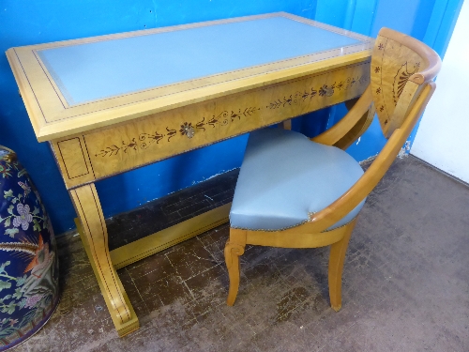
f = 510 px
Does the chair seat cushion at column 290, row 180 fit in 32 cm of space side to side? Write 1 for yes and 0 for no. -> 0
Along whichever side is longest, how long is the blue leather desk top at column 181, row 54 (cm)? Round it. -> It measures roughly 102 cm.
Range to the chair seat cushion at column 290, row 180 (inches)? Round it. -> 66 in, roughly.
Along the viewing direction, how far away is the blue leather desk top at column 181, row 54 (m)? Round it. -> 1.67 m from the camera.
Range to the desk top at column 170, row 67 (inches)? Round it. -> It's 62 in away.
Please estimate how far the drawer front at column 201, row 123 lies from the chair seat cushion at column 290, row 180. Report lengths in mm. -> Roughly 354 mm in a straight line.
